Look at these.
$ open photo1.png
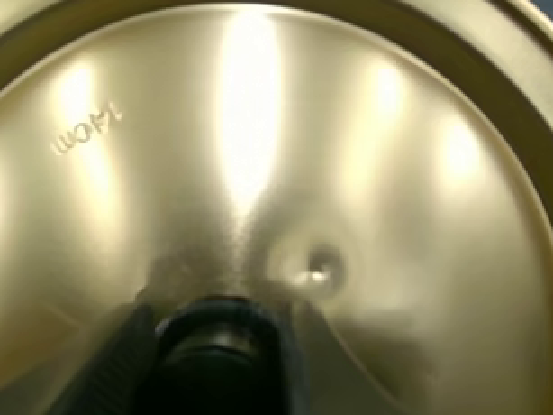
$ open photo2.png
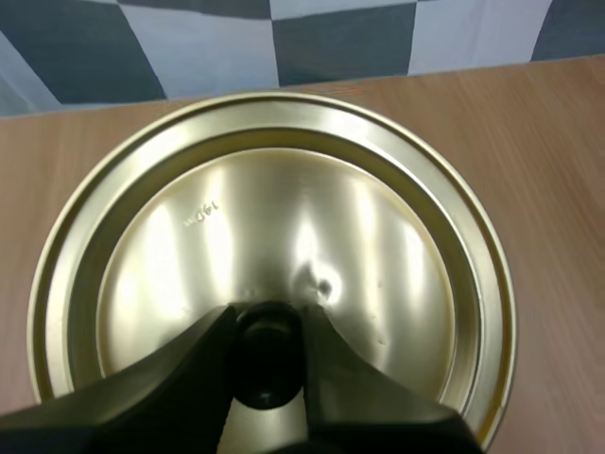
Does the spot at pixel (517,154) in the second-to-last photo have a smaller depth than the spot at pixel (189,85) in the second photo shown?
Yes
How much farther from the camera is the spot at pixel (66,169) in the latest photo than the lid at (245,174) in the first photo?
10.2 inches
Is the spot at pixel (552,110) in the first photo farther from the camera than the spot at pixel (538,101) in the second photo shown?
No
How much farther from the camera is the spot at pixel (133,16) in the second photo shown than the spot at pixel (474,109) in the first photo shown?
9.3 inches
